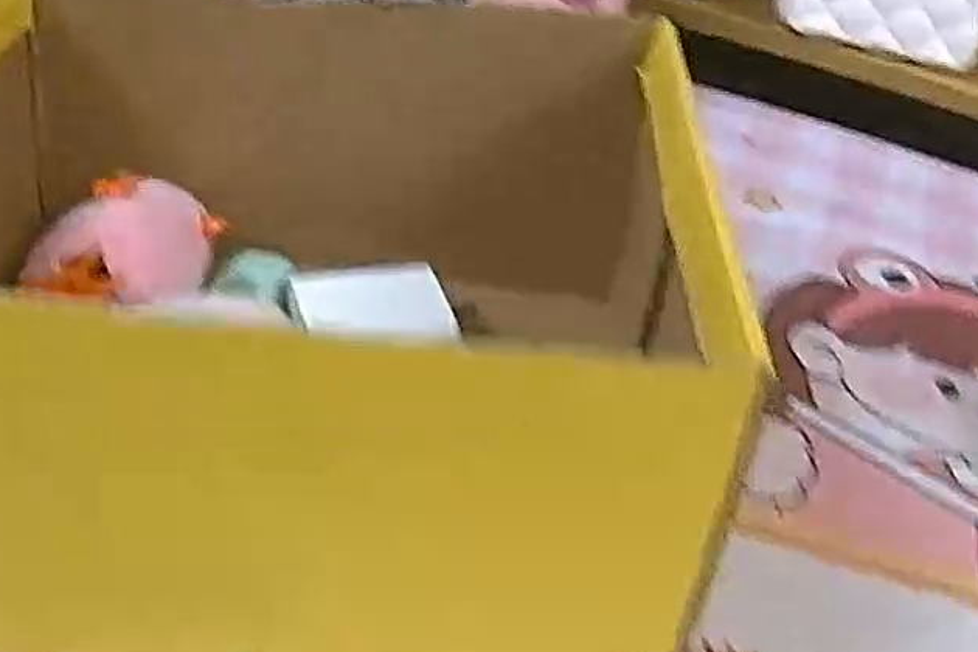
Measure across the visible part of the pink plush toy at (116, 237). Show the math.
Physical span ~ 5.8 cm
Opposite edges: (50, 227), (211, 253)
Span in pixels = sqrt((211 - 50)**2 + (253 - 227)**2) = 163 px
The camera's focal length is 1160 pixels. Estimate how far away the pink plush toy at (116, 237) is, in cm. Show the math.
Depth = focal length * physical span / span in pixels = 1160 * 5.8 / 163 = 41.3 cm
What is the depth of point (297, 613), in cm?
27.4
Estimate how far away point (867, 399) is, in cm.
42.9
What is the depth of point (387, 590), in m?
0.266
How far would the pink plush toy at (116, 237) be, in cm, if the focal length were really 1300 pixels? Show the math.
Depth = focal length * physical span / span in pixels = 1300 * 5.8 / 163 = 46.3 cm
